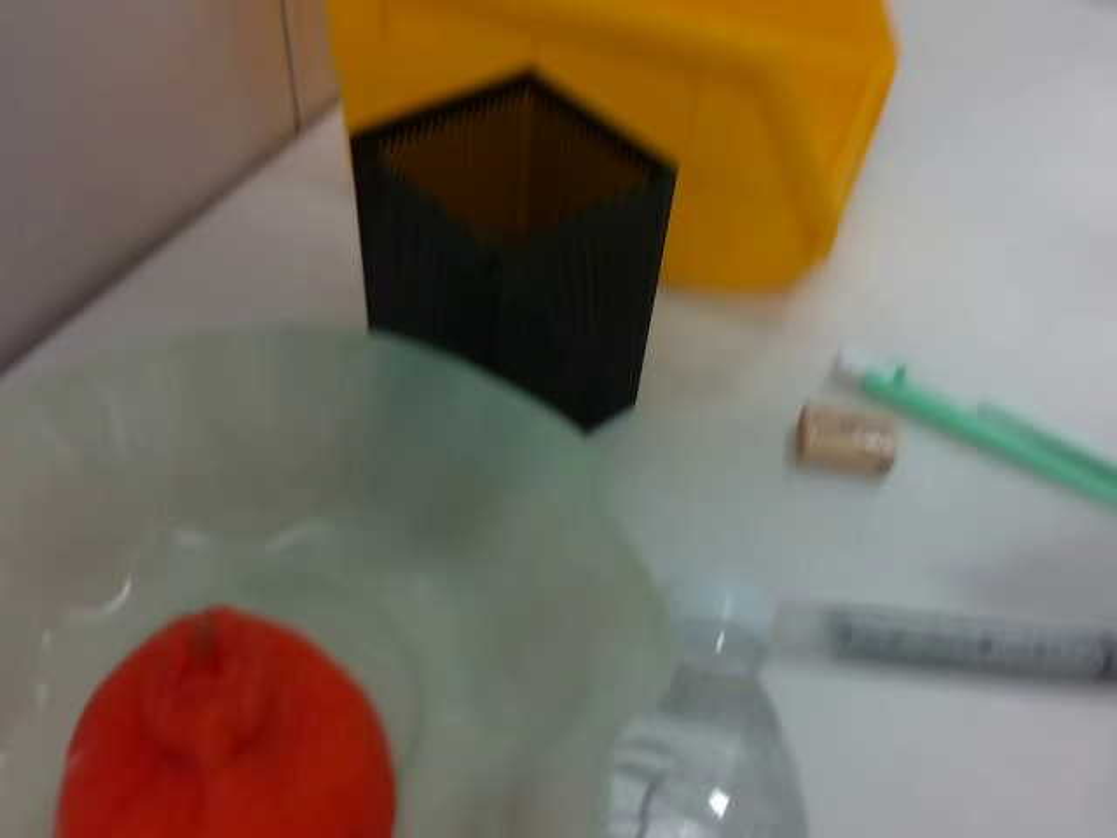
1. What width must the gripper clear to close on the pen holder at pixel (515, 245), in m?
0.106 meters
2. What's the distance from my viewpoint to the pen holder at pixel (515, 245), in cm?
29.0 centimeters
